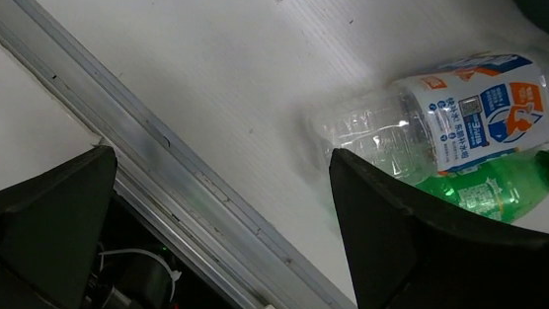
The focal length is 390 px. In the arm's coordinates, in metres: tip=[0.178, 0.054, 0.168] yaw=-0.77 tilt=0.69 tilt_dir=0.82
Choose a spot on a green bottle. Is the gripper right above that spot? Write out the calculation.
Green bottle: pixel (502, 188)
Going straight down, the gripper lands at: (232, 93)
Offset right in the image ≈ 0.180 m
Offset up in the image ≈ -0.053 m
Image right, in the arm's axes = (cos(yaw), sin(yaw)) = (cos(-0.77), sin(-0.77)) = (0.718, -0.696)
Image up, in the arm's axes = (-sin(yaw), cos(yaw)) = (0.696, 0.718)
Move = offset right × image right + offset up × image up = 0.180 × (0.718, -0.696) + (-0.053) × (0.696, 0.718) = (0.092, -0.163) m
Goal = tip + move = (0.178, 0.054) + (0.092, -0.163) = (0.270, -0.109) m
Length of the move = √(0.092² + (-0.163)²) = 0.187 m
Lined up (within 0.02 m)? 0.187 ≥ 0.02, so no
